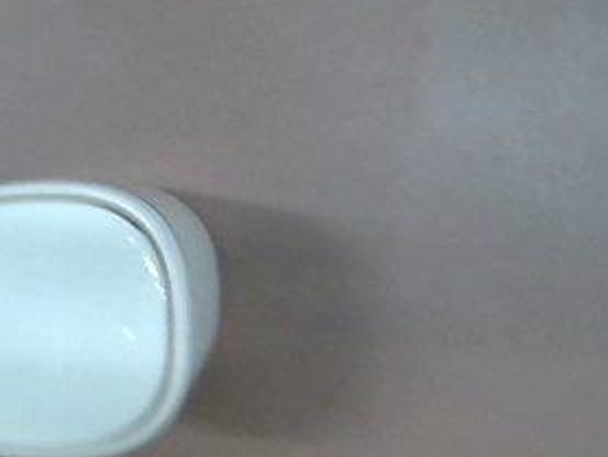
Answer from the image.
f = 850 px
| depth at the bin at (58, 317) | 396 mm. |
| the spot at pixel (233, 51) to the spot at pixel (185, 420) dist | 228 mm. |
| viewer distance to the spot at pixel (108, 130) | 513 mm. |
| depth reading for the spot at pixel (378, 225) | 510 mm. |
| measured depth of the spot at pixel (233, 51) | 504 mm. |
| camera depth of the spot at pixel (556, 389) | 513 mm. |
